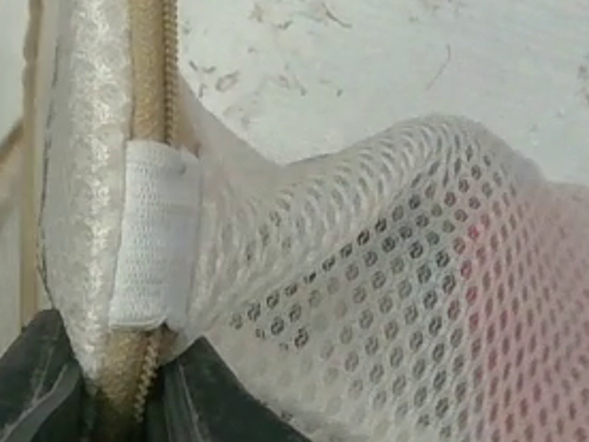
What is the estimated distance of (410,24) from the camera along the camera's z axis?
0.37 m

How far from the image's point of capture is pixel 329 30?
1.231 ft

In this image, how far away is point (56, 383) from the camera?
10.5 centimetres

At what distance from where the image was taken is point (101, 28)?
0.12 meters

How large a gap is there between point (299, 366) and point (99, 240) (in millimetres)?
73

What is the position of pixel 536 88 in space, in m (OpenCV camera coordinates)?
(0.084, -0.047, 0.348)

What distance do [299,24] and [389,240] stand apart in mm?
199

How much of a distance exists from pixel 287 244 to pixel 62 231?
57mm

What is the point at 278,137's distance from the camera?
370mm

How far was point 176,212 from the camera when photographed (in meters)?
0.12

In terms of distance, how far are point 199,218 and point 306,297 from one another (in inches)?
2.43

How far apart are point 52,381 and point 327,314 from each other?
0.09m

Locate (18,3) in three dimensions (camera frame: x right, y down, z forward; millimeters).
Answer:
(-129, -103, 420)

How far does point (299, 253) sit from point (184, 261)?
0.06 m

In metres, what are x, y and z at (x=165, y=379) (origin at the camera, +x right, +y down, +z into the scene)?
(-0.016, 0.019, 0.110)

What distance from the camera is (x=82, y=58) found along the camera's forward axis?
120 millimetres

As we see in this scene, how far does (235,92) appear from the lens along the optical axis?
0.38 meters

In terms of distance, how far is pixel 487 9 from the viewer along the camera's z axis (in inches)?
14.18
